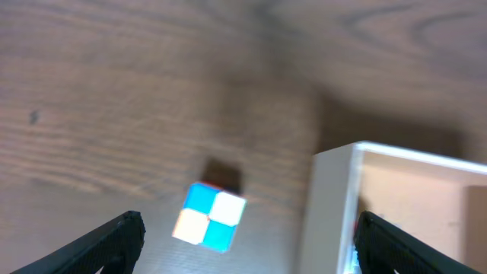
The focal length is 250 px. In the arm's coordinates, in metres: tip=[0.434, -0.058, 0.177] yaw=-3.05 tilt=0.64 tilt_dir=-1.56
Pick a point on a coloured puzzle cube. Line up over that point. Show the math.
Coloured puzzle cube: pixel (208, 220)
Going straight down, the gripper lands at: (234, 201)
Error right in the image ≈ -0.023 m
Error up in the image ≈ -0.017 m
Image right, in the arm's axes = (cos(yaw), sin(yaw)) = (cos(-3.05), sin(-3.05)) = (-0.996, -0.091)
Image up, in the arm's axes = (-sin(yaw), cos(yaw)) = (0.091, -0.996)
Move = error right × image right + error up × image up = -0.023 × (-0.996, -0.091) + (-0.017) × (0.091, -0.996) = (0.021, 0.019) m
New position = tip + move = (0.434, -0.058) + (0.021, 0.019) = (0.455, -0.039) m
Length of the move = √(0.021² + 0.019²) = 0.028 m
Lined up to begin with (within 0.02 m)? 0.028 ≥ 0.02, so no
